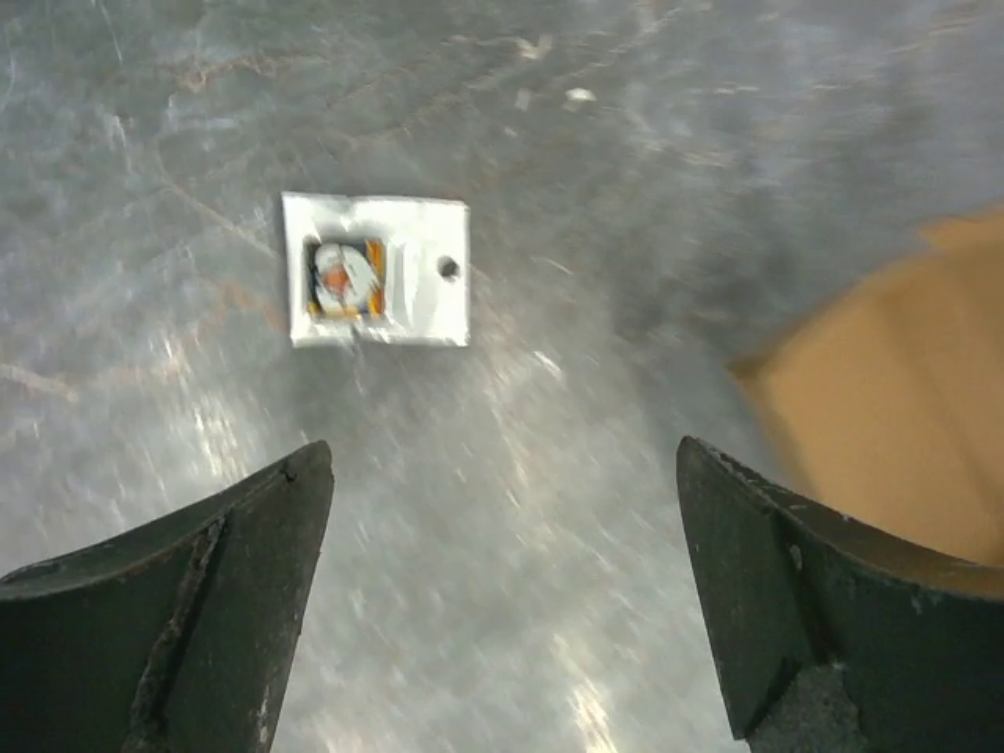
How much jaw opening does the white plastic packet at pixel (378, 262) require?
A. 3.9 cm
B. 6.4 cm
B. 6.4 cm
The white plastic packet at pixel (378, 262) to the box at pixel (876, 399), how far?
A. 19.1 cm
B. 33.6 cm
A. 19.1 cm
